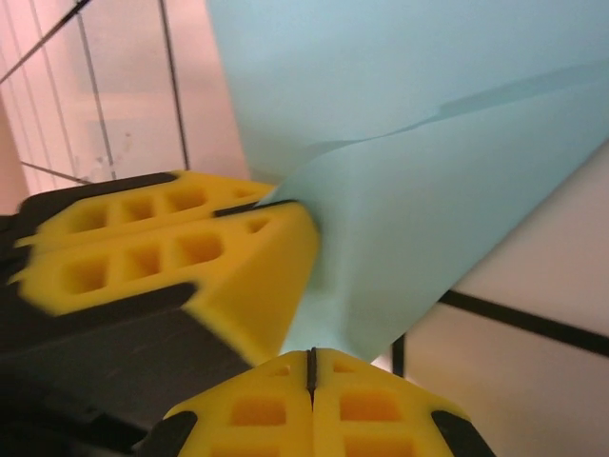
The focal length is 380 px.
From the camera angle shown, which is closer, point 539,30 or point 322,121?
point 539,30

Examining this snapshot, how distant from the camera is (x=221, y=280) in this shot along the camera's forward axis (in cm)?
7.4

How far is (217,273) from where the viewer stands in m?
0.076

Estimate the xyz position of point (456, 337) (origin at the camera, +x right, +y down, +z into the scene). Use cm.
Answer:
(3.3, 2.3, 8.0)

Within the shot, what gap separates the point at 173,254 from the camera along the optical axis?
0.082 m

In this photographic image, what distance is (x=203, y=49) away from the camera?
0.122m

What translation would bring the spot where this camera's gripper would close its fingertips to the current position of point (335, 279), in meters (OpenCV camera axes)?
(0.007, -0.021, 0.011)

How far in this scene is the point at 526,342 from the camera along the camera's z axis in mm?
70

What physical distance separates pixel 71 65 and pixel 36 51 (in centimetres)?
9.2

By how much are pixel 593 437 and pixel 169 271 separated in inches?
3.29

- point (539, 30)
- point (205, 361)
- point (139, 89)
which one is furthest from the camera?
point (139, 89)

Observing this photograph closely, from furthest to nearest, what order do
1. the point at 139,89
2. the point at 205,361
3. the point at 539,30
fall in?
1. the point at 139,89
2. the point at 205,361
3. the point at 539,30

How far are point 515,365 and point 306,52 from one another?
0.082 meters

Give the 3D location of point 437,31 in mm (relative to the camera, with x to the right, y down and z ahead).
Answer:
(24, -36, 67)

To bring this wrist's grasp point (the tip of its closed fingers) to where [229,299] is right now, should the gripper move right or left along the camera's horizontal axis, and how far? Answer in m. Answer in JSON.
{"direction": "left", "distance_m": 0.017}

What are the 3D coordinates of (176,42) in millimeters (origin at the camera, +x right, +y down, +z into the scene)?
(-46, -68, 134)

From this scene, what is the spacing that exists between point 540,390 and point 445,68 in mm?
63

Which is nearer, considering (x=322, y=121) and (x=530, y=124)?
(x=530, y=124)

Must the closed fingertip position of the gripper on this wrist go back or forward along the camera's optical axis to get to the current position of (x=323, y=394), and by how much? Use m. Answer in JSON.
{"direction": "back", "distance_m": 0.024}

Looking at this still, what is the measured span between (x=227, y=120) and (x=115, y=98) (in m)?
0.105

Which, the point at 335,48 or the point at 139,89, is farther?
the point at 139,89

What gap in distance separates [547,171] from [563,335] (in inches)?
1.13

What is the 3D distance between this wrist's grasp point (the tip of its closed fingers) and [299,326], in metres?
0.030

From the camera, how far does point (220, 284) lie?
0.074 m

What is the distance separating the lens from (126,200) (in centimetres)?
9.8

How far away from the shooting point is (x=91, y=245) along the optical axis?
0.084 m

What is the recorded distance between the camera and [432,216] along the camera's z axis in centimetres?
7.7
